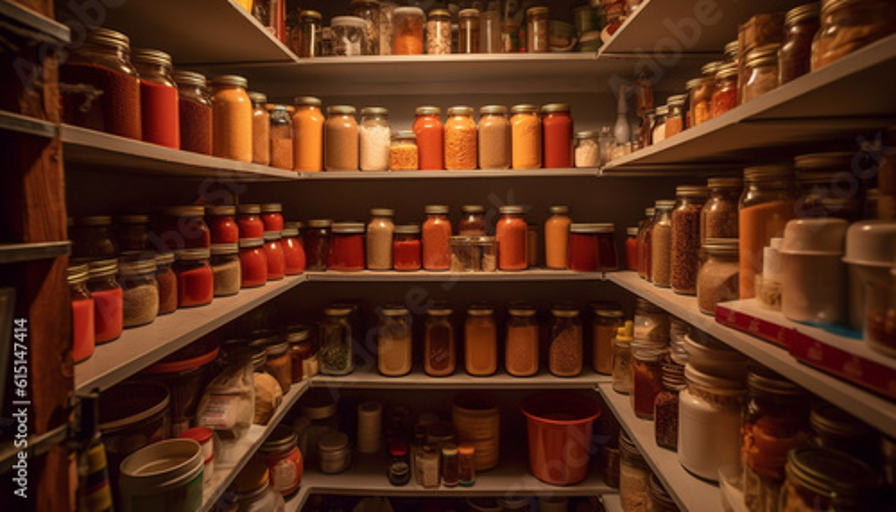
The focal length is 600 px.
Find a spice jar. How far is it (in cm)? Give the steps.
Location: (81, 314)
Endpoints: (77, 265), (85, 358)
Apparent size = sqrt((85 - 77)^2 + (358 - 265)^2) = 93 px
Actual size ≈ 12.2 cm
Distance = focal length * actual size / apparent size = 600 * 12.2 / 93 = 78.7 cm
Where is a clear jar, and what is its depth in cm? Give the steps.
Location: (687, 238)
Endpoints: (683, 294), (690, 187)
Apparent size = sqrt((690 - 683)^2 + (294 - 187)^2) = 107 px
Actual size ≈ 18.8 cm
Distance = focal length * actual size / apparent size = 600 * 18.8 / 107 = 105.4 cm
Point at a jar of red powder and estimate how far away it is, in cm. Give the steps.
Location: (158, 97)
Endpoints: (147, 49), (167, 145)
Apparent size = sqrt((167 - 147)^2 + (145 - 49)^2) = 98 px
Actual size ≈ 14.9 cm
Distance = focal length * actual size / apparent size = 600 * 14.9 / 98 = 91.2 cm
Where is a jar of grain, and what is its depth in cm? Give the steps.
Location: (232, 119)
Endpoints: (228, 76), (237, 160)
Apparent size = sqrt((237 - 228)^2 + (160 - 76)^2) = 84 px
Actual size ≈ 16.0 cm
Distance = focal length * actual size / apparent size = 600 * 16.0 / 84 = 114.3 cm
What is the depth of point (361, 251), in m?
1.501
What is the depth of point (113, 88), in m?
0.808
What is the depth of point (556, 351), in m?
1.465
